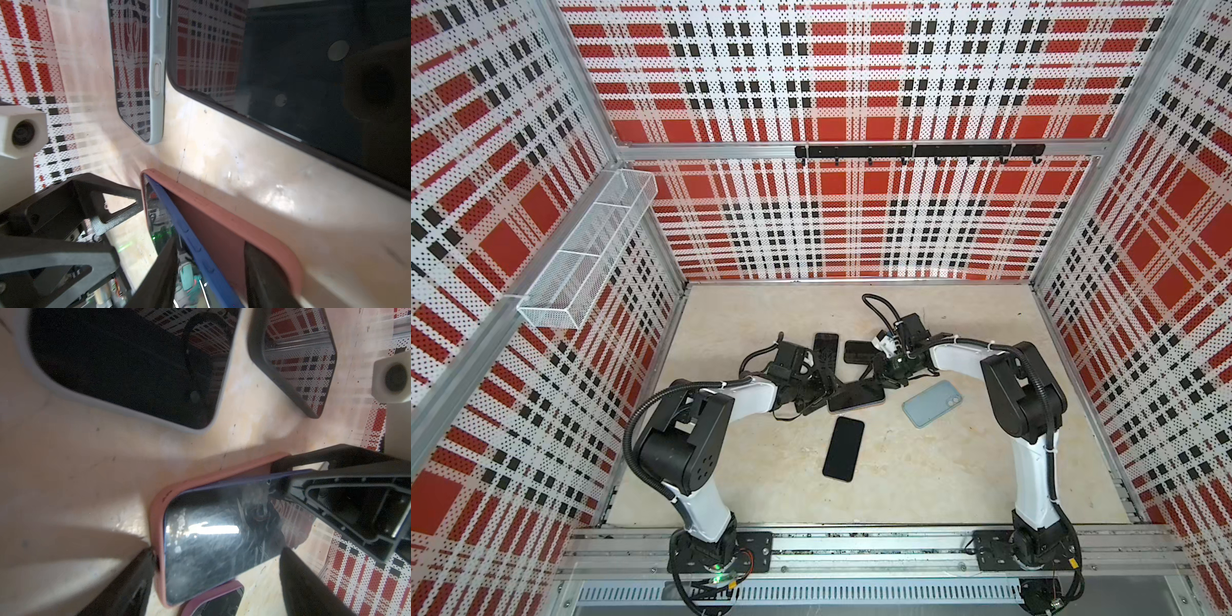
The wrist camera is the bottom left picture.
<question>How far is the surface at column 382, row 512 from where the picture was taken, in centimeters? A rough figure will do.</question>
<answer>Approximately 11 cm</answer>
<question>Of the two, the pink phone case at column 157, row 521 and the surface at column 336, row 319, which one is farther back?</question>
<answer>The surface at column 336, row 319</answer>
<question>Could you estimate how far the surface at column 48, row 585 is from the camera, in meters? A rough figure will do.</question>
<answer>Approximately 0.07 m</answer>
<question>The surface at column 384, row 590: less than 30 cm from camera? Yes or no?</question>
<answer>No</answer>
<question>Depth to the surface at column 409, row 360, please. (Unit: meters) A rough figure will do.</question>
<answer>Approximately 0.11 m</answer>
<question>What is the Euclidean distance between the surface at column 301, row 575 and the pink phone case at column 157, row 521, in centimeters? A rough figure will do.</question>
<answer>Approximately 7 cm</answer>
